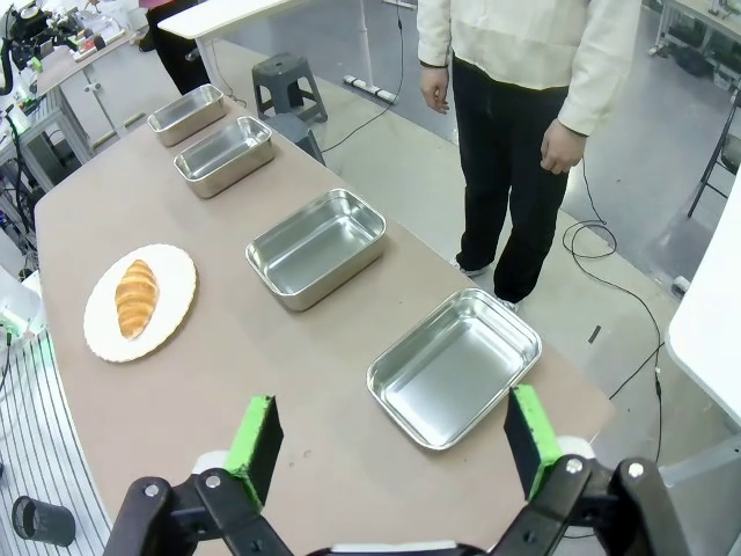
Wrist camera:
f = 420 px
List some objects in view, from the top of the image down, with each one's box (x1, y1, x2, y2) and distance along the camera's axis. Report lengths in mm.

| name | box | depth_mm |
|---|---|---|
| gray plastic stool | [252, 53, 328, 122] | 2057 |
| rectangular metal tray | [147, 85, 226, 147] | 947 |
| gray plastic stool | [266, 114, 325, 166] | 1644 |
| rectangular metal tray | [174, 117, 274, 198] | 801 |
| rectangular metal tray | [245, 189, 386, 312] | 631 |
| white plate | [83, 244, 197, 363] | 635 |
| croissant | [116, 259, 159, 339] | 574 |
| rectangular metal tray | [367, 288, 542, 451] | 494 |

